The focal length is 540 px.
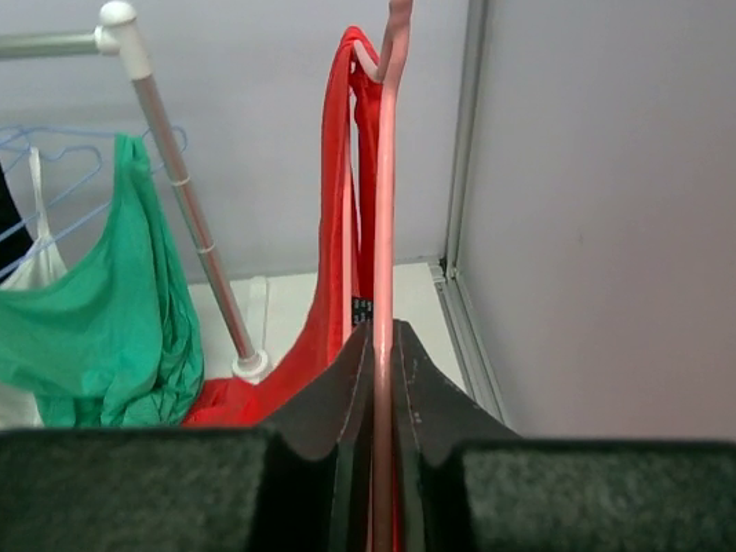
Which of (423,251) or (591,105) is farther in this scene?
(423,251)

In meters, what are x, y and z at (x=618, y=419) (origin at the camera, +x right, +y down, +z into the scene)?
(0.230, 0.131, 0.485)

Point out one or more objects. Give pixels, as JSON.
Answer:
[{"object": "thin pink wire hanger", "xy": [386, 181]}]

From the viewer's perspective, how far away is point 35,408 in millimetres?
692

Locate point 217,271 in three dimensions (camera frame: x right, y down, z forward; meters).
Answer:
(-0.186, -0.005, 0.673)

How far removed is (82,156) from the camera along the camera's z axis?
2.644ft

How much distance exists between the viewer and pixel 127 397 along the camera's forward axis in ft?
2.26

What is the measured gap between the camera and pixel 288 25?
0.72 metres

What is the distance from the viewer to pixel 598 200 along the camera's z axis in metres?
0.49

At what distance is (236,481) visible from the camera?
3.3 cm

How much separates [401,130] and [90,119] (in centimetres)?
45.7

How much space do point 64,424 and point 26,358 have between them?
13.3 cm

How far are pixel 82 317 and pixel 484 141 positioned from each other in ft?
1.95

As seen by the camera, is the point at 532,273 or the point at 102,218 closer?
the point at 532,273

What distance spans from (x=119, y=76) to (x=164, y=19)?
0.343 ft

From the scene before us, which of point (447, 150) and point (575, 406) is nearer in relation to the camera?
point (575, 406)

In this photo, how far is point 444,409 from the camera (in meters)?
0.08

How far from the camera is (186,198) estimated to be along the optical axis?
1.951 ft
